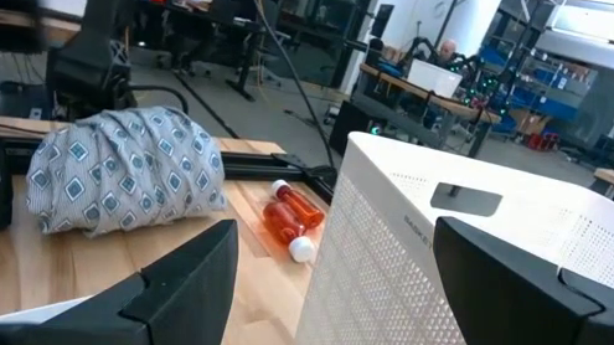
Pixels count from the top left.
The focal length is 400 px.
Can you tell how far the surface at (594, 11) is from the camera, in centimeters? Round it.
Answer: 473cm.
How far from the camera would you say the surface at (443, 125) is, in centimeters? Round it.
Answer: 324cm.
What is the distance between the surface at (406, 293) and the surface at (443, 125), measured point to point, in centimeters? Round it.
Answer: 324cm.
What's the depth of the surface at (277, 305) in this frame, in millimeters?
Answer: 433mm.
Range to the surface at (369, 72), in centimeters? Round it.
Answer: 352cm.
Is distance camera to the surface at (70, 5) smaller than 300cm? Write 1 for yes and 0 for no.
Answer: 1
